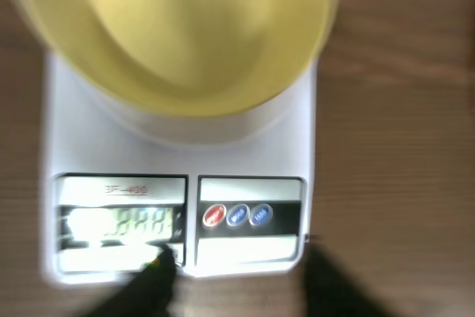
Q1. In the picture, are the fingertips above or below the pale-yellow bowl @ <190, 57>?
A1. The fingertips appear below the pale-yellow bowl @ <190, 57> in the picture.

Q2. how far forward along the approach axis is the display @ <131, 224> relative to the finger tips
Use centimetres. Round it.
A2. Approx. 6cm.

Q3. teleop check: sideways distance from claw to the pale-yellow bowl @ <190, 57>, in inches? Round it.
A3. Around 1in to the left.

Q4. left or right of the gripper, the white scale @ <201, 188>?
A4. Left.

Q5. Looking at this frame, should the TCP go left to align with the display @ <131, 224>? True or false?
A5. true

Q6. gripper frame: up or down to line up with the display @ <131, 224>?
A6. You'd move down.

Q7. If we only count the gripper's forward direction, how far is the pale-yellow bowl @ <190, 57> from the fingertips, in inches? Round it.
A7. Around 3in to go.

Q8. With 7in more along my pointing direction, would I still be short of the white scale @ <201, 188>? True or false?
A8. false

